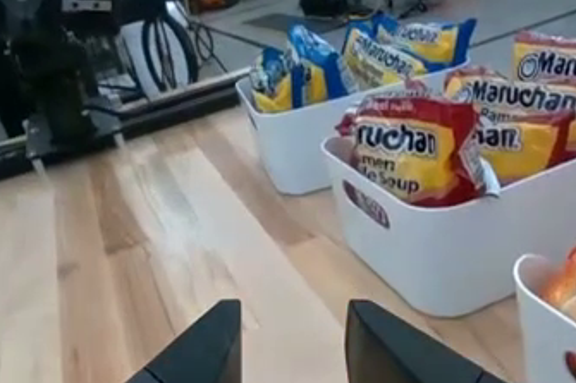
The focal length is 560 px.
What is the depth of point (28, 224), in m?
0.578
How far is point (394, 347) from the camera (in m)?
0.081
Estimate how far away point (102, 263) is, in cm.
47.6
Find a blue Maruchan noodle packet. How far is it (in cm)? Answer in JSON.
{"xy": [435, 40], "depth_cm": 49.8}
